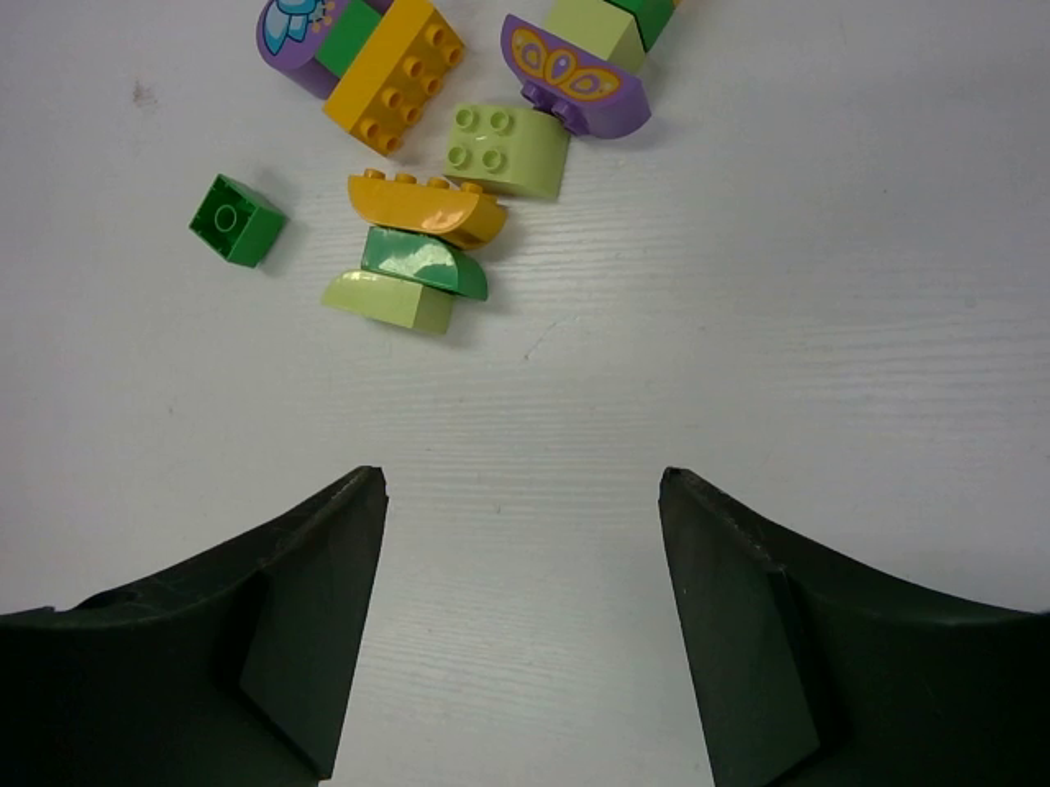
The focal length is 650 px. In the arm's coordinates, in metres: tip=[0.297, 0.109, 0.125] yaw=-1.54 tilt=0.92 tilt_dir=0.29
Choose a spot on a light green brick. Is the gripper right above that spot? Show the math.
Light green brick: at (504, 148)
Spot straight below the gripper: (619, 447)
Offset right in the picture ≈ -0.043 m
Offset up in the picture ≈ 0.122 m
Picture right, in the arm's axes = (cos(yaw), sin(yaw)) = (cos(-1.54), sin(-1.54)) = (0.031, -1.000)
Picture up, in the arm's axes = (-sin(yaw), cos(yaw)) = (1.000, 0.031)
Move = offset right × picture right + offset up × picture up = -0.043 × (0.031, -1.000) + 0.122 × (1.000, 0.031) = (0.121, 0.047) m
Target = tip + move = (0.297, 0.109) + (0.121, 0.047) = (0.418, 0.156) m
Length of the move = √(0.121² + 0.047²) = 0.130 m
Lined up (within 0.02 m)? 0.130 ≥ 0.02, so no
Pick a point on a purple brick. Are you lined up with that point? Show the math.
Purple brick: at (596, 99)
Spot straight below the gripper: (619, 447)
Offset right in the picture ≈ -0.002 m
Offset up in the picture ≈ 0.132 m
Picture right, in the arm's axes = (cos(yaw), sin(yaw)) = (cos(-1.54), sin(-1.54)) = (0.031, -1.000)
Picture up, in the arm's axes = (-sin(yaw), cos(yaw)) = (1.000, 0.031)
Move = offset right × picture right + offset up × picture up = -0.002 × (0.031, -1.000) + 0.132 × (1.000, 0.031) = (0.132, 0.006) m
Target = tip + move = (0.297, 0.109) + (0.132, 0.006) = (0.429, 0.115) m
Length of the move = √(0.132² + 0.006²) = 0.132 m
Lined up (within 0.02 m)? 0.132 ≥ 0.02, so no
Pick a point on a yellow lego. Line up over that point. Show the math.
Yellow lego: at (414, 48)
Spot straight below the gripper: (619, 447)
Offset right in the picture ≈ -0.080 m
Offset up in the picture ≈ 0.168 m
Picture right, in the arm's axes = (cos(yaw), sin(yaw)) = (cos(-1.54), sin(-1.54)) = (0.031, -1.000)
Picture up, in the arm's axes = (-sin(yaw), cos(yaw)) = (1.000, 0.031)
Move = offset right × picture right + offset up × picture up = -0.080 × (0.031, -1.000) + 0.168 × (1.000, 0.031) = (0.166, 0.085) m
Target = tip + move = (0.297, 0.109) + (0.166, 0.085) = (0.463, 0.194) m
Length of the move = √(0.166² + 0.085²) = 0.186 m
Lined up before moving (within 0.02 m)? 0.186 ≥ 0.02, so no
